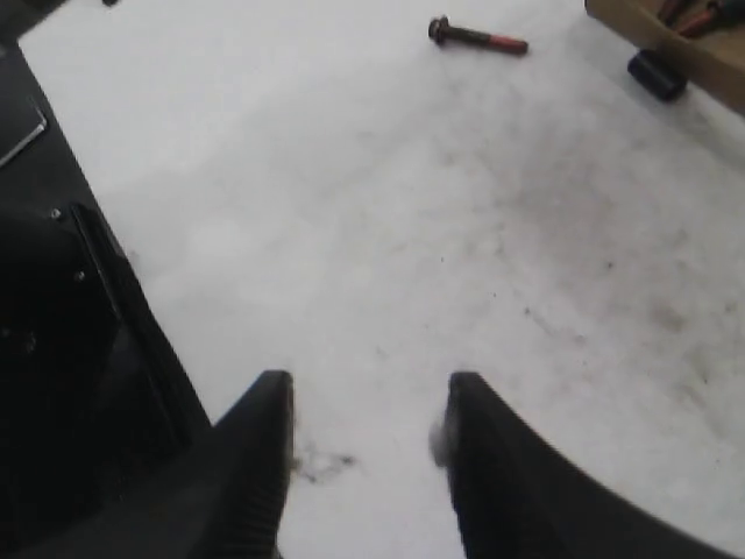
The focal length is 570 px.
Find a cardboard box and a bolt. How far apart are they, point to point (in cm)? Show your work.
Cardboard box: at (712, 58), depth ≈ 32.2 cm
Bolt: at (444, 32), depth ≈ 42.5 cm
Difference across the image ≈ 14.9 cm
Depth difference = 42.5 − 32.2 = 10.3 cm
Distance = √(difference across the image² + depth difference²) = √(14.9² + 10.3²) = 18.1 cm
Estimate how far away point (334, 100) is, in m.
0.443
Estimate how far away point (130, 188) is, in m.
0.477
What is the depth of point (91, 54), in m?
0.566
